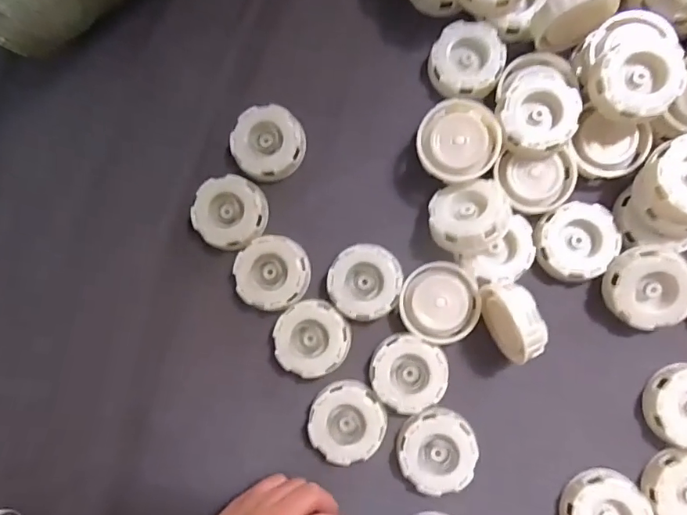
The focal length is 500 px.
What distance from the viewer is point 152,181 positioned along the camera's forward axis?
46.2 cm

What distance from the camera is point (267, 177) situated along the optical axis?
17.60 inches

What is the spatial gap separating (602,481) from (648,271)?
0.17 metres

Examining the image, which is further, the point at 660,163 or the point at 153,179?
the point at 153,179

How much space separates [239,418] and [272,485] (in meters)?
0.07

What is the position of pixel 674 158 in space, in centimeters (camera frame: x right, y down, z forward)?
(24.3, -7.3, 37.1)

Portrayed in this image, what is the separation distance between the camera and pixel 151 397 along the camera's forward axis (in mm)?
462

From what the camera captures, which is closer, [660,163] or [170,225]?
[660,163]

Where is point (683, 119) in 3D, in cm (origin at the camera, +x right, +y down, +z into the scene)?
(26.3, -10.7, 39.1)

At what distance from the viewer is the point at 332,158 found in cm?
46.0

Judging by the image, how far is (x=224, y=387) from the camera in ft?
1.49

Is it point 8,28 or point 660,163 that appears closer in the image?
point 660,163

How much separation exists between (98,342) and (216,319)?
11.2cm

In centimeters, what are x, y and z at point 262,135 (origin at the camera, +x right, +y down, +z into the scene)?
(-7.2, -10.8, 44.6)

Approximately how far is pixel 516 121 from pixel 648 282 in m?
0.16

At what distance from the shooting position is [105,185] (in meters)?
0.47

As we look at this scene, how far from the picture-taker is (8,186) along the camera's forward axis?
1.620 ft

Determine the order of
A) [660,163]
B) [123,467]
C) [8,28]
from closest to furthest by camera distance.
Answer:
[660,163], [8,28], [123,467]

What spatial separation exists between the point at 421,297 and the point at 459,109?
0.16m

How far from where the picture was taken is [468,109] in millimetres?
413

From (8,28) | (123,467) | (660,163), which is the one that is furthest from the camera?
(123,467)

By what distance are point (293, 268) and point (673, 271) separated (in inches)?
11.70

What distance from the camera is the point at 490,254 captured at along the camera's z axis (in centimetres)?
42.1
